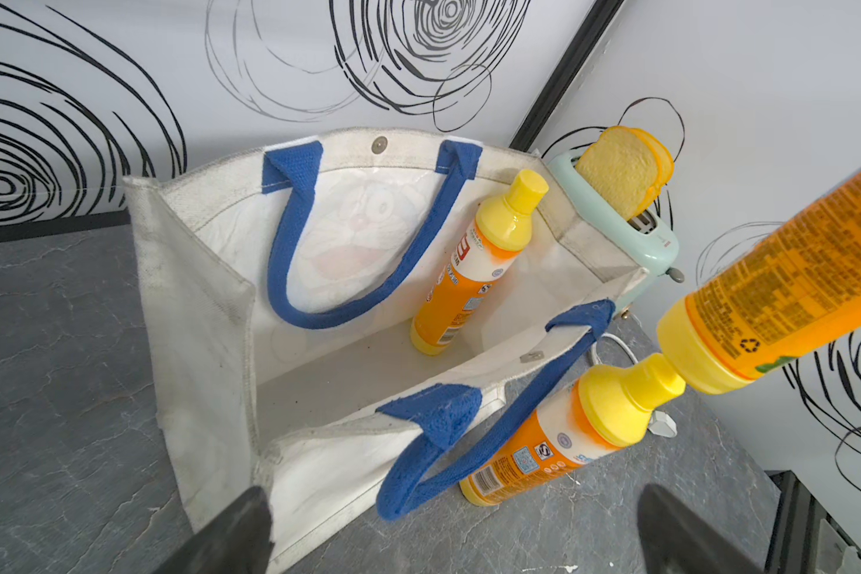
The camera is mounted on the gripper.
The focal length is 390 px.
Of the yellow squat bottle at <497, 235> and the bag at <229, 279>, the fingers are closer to the bag.
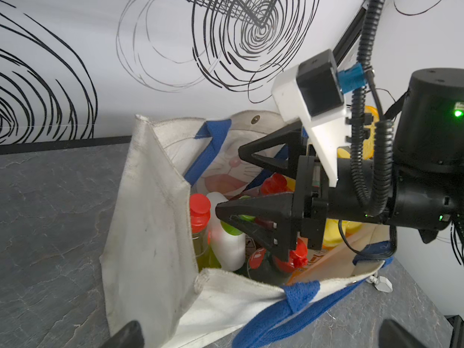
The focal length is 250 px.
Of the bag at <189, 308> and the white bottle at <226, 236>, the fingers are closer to the bag.
